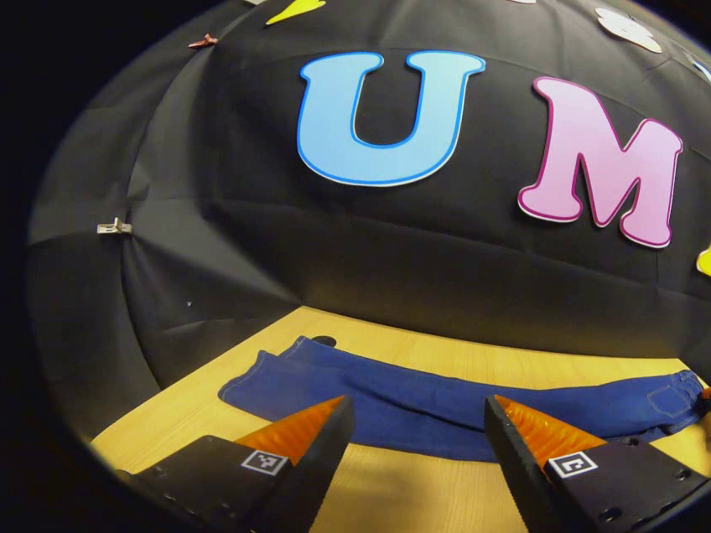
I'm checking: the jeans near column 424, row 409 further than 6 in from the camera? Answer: yes
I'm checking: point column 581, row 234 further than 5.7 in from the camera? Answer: yes
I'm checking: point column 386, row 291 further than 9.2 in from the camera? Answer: yes
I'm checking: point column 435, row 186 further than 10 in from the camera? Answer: yes
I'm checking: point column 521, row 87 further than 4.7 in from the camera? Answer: yes
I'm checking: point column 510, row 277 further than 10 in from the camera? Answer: yes
